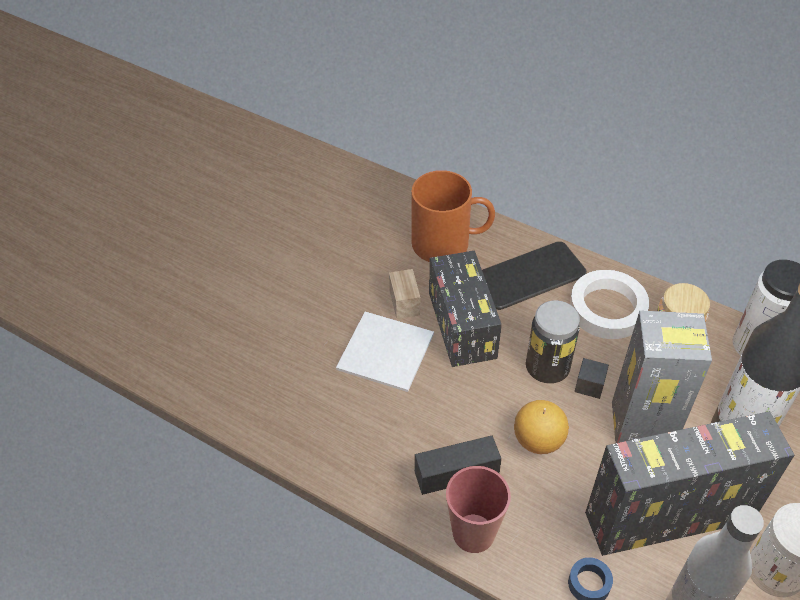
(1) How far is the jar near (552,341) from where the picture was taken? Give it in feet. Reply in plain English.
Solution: Seen from the camera, the jar near (552,341) lies at a depth of 3.9 feet.
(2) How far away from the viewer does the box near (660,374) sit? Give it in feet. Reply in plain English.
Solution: The camera sees the box near (660,374) at a depth of 3.5 feet.
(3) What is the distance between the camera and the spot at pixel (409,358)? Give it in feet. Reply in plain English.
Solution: The z-distance from the camera to the spot at pixel (409,358) is 4.2 feet.
